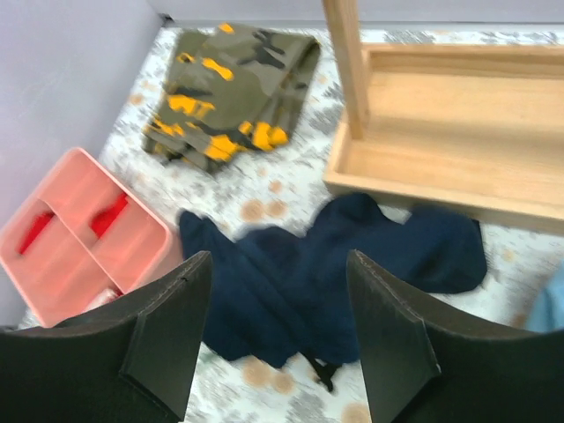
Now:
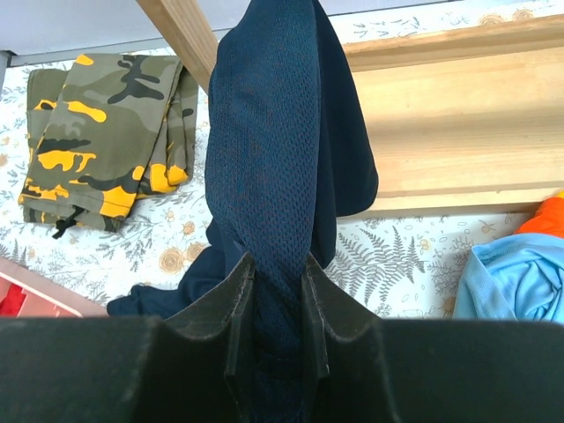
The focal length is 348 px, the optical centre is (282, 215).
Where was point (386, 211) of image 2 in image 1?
[473, 207]
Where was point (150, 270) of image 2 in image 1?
[230, 214]
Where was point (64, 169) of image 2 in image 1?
[185, 112]
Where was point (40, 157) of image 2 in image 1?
[168, 97]
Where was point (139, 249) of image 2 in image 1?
[226, 194]
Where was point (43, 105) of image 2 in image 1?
[183, 57]
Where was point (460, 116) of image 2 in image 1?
out of view
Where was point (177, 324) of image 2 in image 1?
on the gripper
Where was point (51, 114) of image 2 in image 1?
[187, 65]
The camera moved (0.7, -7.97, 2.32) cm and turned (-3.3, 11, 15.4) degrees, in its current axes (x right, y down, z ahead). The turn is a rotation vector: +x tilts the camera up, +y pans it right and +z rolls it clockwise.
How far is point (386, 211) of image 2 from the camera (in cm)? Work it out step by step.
Match in image 1: (473, 207)
Lens distortion: small
Without the rotation = (473, 207) rotated by (3.3, -11, -15.4) degrees = (384, 150)
Parallax in y = 150 - 211 = -61 px
Pixels from centre = 150 - 215 = -65 px
Depth = (focal length * move down - pixels from centre * move ahead) / parallax = (348 * (-7.97) - (-65) * 2.32) / (-61) = (-2773.56 - (-150.8)) / (-61) = -2622.76 / (-61) = 43.0 cm
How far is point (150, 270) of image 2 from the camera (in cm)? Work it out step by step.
Match in image 1: (230, 214)
Lens distortion: small
Without the rotation = (230, 214) rotated by (3.3, -11, -15.4) degrees = (158, 217)
Parallax in y = 217 - 270 = -53 px
Pixels from centre = 217 - 215 = 2 px
Depth = (focal length * move down - pixels from centre * move ahead) / parallax = (348 * (-7.97) - 2 * 2.32) / (-53) = (-2773.56 - 4.64) / (-53) = -2778.2 / (-53) = 52.4 cm
